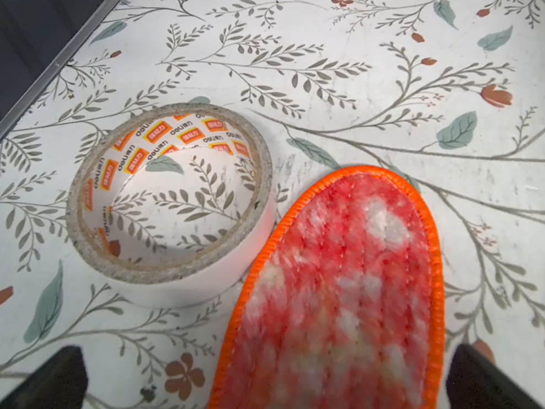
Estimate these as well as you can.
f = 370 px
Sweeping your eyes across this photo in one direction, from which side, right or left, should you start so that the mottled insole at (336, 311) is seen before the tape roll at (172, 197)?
Right.
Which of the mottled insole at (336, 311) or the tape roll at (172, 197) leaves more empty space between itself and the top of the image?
The mottled insole.
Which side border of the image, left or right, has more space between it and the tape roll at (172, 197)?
Right.
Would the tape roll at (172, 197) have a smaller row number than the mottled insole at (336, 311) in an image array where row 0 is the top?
Yes.
